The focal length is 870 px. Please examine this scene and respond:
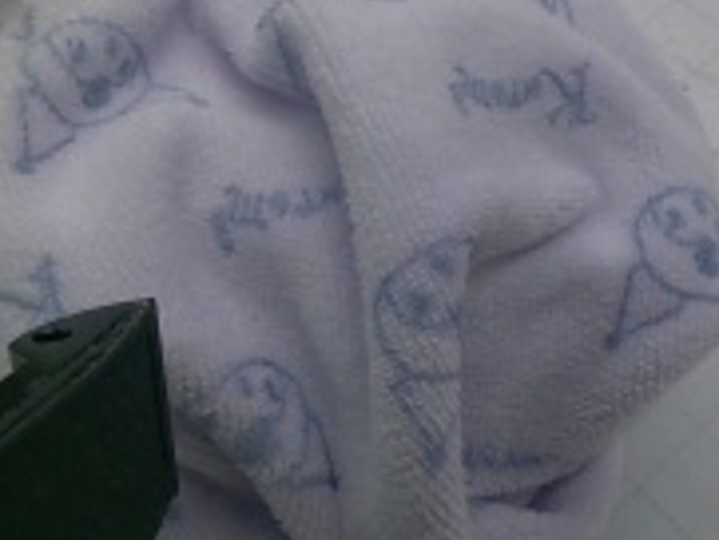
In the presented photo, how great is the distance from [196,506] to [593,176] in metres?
0.076

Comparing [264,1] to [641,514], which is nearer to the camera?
[264,1]

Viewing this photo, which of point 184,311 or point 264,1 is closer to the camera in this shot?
point 184,311

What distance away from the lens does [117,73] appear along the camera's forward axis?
5.16 inches

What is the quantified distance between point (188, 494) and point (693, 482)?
0.323ft

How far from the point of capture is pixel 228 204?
4.82 inches

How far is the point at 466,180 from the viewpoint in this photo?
116 mm

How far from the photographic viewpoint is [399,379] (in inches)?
4.33

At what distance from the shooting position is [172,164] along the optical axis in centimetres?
12.3

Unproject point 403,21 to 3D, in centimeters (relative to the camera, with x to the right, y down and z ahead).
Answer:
(0.7, -3.5, 12.3)

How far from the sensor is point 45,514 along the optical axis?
74 mm

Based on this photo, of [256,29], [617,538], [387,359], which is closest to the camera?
[387,359]

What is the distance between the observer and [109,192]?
120 mm

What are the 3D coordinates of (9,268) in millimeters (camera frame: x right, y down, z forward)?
(-43, 0, 114)

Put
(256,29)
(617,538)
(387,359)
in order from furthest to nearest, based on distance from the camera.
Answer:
(617,538), (256,29), (387,359)

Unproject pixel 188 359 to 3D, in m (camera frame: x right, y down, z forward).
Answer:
(-0.021, 0.012, 0.116)

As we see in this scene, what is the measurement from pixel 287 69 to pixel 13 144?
37 millimetres

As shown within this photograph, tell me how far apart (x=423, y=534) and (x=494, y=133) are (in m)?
0.056

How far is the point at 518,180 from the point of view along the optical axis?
120mm

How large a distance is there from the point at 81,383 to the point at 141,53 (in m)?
0.069

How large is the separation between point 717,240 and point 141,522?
0.291 ft

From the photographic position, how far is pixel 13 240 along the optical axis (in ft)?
0.378

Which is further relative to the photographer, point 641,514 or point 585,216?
point 641,514
